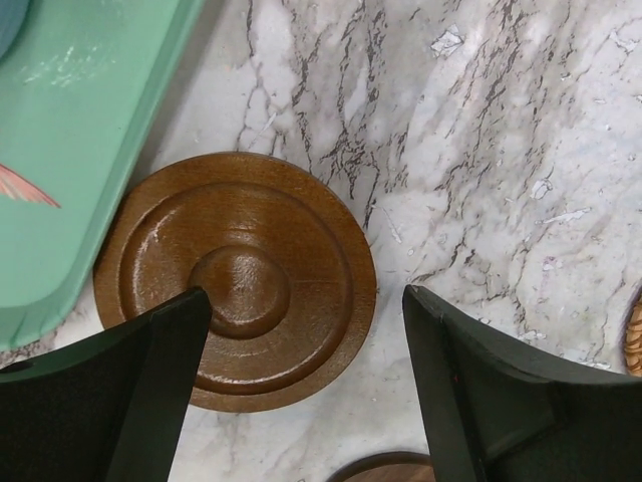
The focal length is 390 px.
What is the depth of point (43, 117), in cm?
13.7
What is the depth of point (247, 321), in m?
0.162
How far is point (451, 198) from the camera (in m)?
0.158
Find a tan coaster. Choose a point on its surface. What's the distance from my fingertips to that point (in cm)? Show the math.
Where the fingertips would meet: pixel (305, 295), depth ≈ 14.9 cm
Tan coaster: pixel (244, 226), depth ≈ 14.9 cm
Forward = object depth − fingertip depth = 14.9 − 14.9 = 0.0 cm
Right of the fingertips ≈ -2.3 cm
Down from the fingertips ≈ -2.6 cm
Total distance = √(forward² + right² + down²) = √(0.0² + (-2.3)² + (-2.6)²) = 3.5 cm
